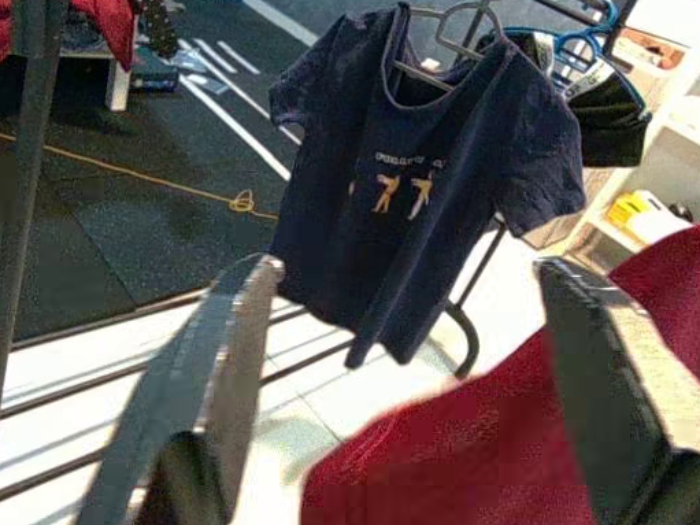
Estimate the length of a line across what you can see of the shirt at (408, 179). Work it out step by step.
Real size ≈ 36.5 cm
Endpoints: (302, 59), (469, 248)
Size in the image = √((469 - 302)² + (248 - 59)²) = 252 px
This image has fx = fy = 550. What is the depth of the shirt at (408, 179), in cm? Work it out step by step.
Depth = focal length · real size / size in the image = 550 · 36.5 / 252 = 79.7 cm
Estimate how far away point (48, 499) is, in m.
0.784
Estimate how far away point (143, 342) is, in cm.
104.5
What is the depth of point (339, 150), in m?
0.783
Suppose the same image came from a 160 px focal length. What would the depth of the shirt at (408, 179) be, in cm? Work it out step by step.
Depth = focal length · real size / size in the image = 160 · 36.5 / 252 = 23.2 cm
